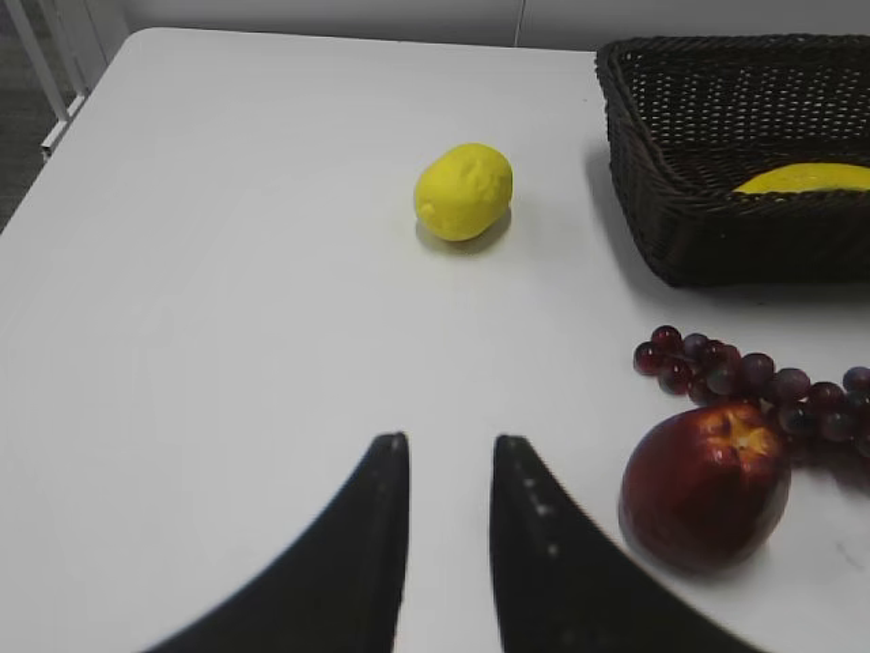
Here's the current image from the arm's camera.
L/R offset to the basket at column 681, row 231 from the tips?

Maybe 13.5 centimetres right.

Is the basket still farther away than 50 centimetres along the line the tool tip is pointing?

no

